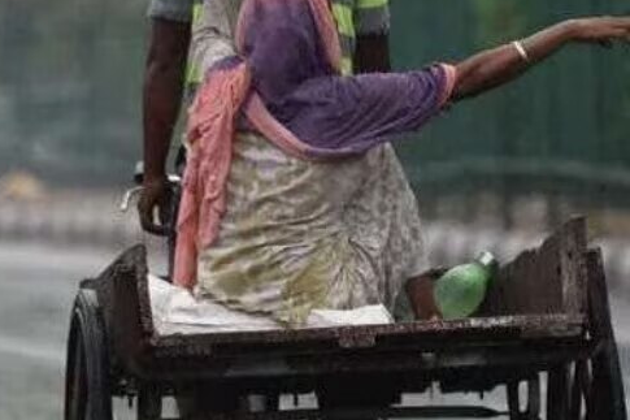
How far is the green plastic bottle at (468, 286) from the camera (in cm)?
1695.3
